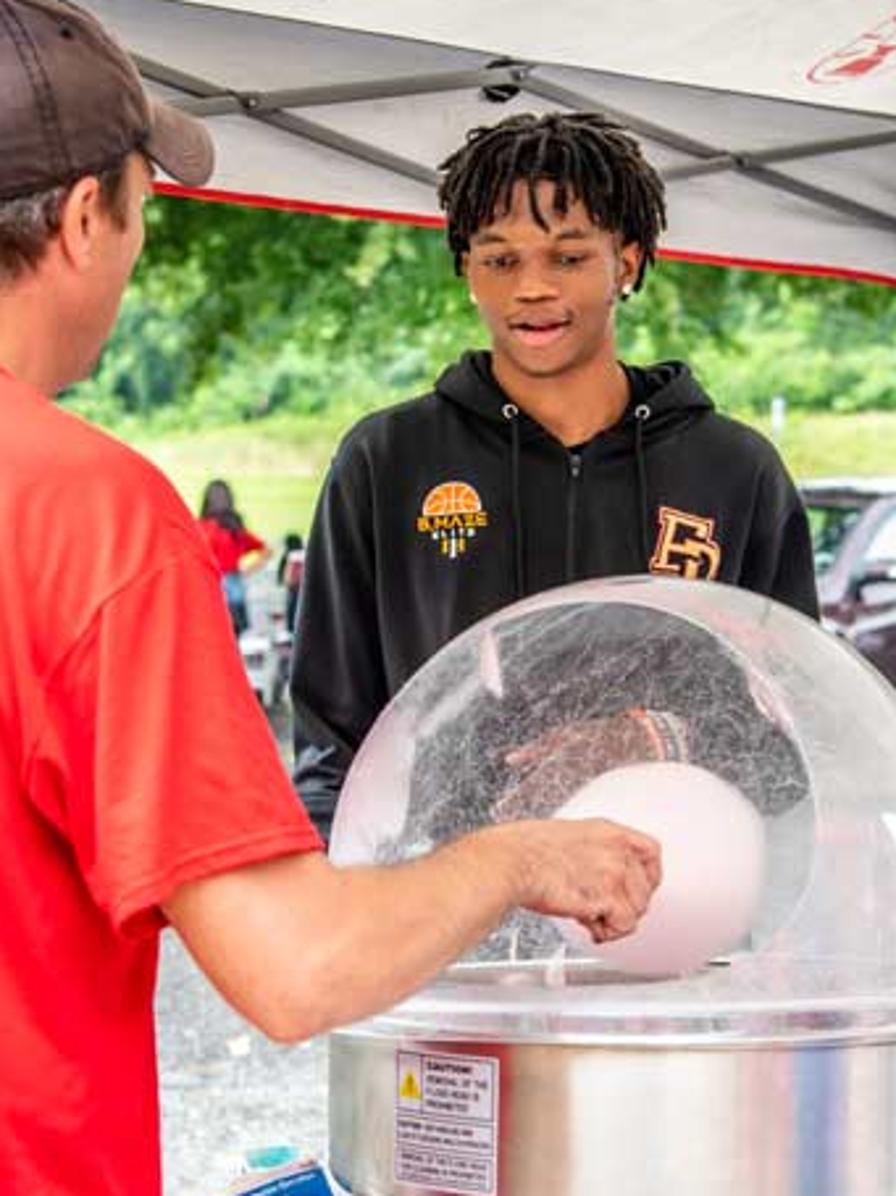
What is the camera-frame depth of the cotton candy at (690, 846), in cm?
181.1
